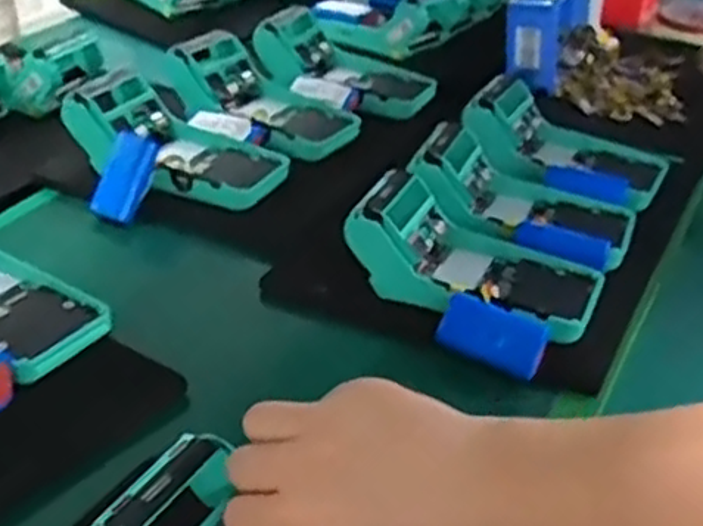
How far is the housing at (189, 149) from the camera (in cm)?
71.6
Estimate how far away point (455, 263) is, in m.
0.57
